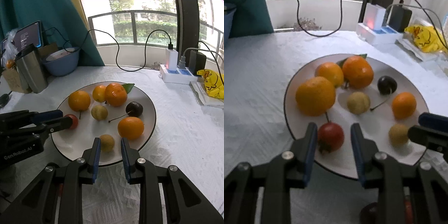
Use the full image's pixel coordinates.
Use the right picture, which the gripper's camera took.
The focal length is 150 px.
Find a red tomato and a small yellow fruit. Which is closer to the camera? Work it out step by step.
Red tomato: pixel (330, 137), depth ≈ 11.1 cm
Small yellow fruit: pixel (358, 102), depth ≈ 16.4 cm
Depths: 11.1 < 16.4
Closer: red tomato
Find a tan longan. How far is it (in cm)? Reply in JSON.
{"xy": [399, 135], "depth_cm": 14.1}
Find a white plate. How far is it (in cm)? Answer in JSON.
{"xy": [382, 66], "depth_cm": 21.9}
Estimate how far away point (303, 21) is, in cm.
156.7
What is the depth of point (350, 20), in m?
1.804
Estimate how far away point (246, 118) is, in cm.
15.3
